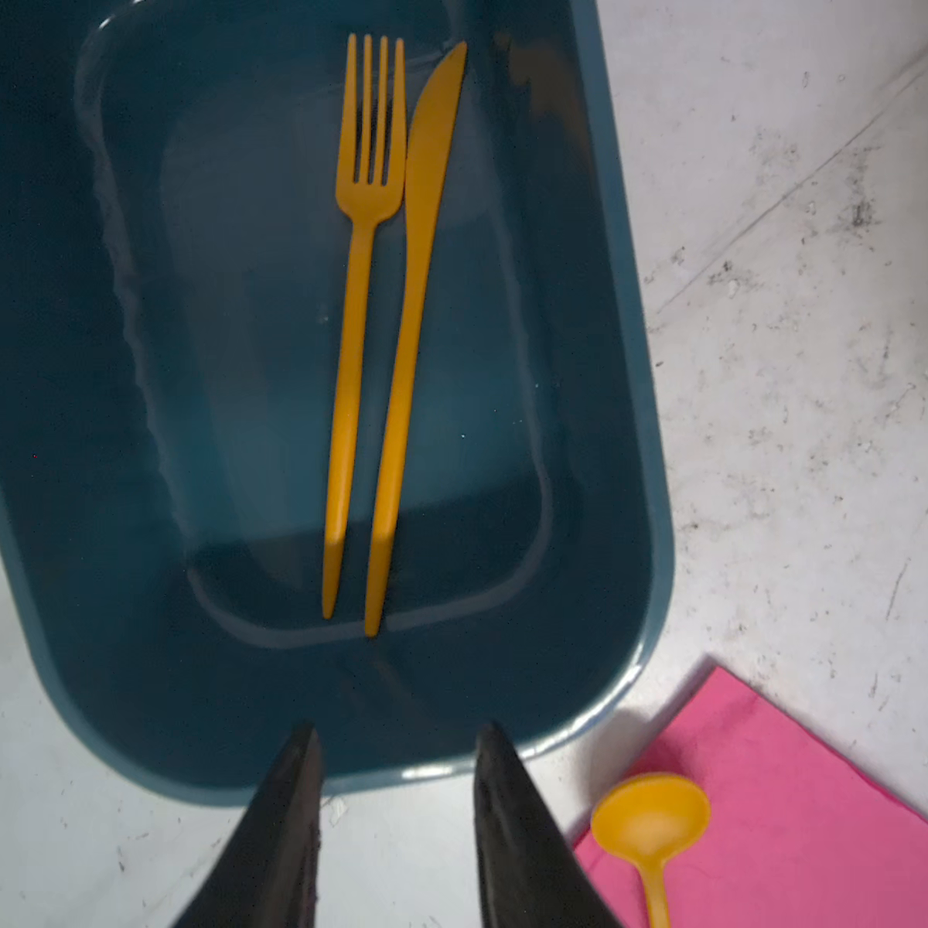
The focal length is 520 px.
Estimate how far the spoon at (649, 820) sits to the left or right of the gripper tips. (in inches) 3.5 in right
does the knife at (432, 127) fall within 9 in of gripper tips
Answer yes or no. Yes
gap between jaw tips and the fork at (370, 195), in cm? 15.6 cm
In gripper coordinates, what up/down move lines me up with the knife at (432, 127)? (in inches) 4.0 in up
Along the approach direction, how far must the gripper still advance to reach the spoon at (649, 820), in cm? 4.8 cm
